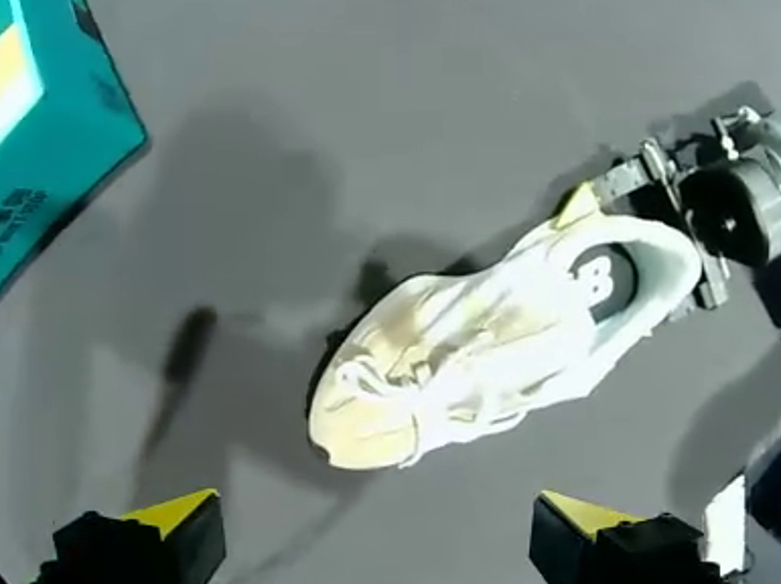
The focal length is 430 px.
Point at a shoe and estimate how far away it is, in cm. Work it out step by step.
Pixel: (455, 355)
Edges: (467, 276), (538, 408)
Span in the image = √((538 − 467)² + (408 − 276)²) = 150 px
Physical span ≈ 9.3 cm
Distance from the camera = focal length × physical span / span in the image = 430 × 9.3 / 150 = 26.7 cm
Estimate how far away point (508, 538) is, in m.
0.38
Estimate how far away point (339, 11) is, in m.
0.27
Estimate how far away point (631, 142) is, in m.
0.30
